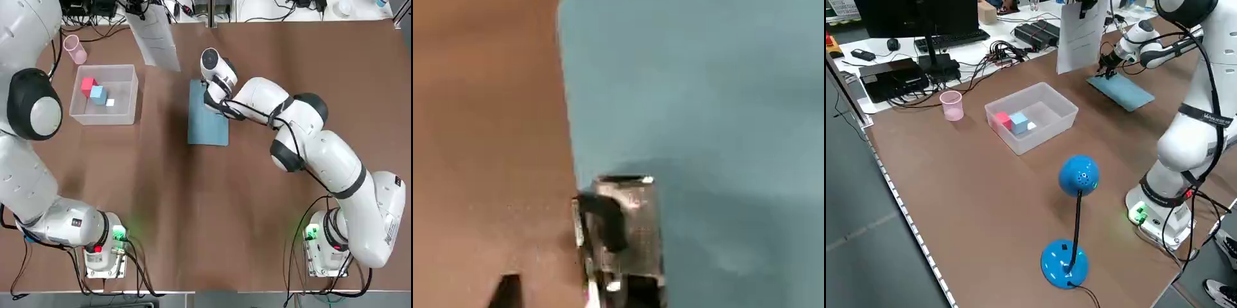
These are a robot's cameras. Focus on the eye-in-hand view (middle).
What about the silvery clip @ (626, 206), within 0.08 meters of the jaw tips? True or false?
true

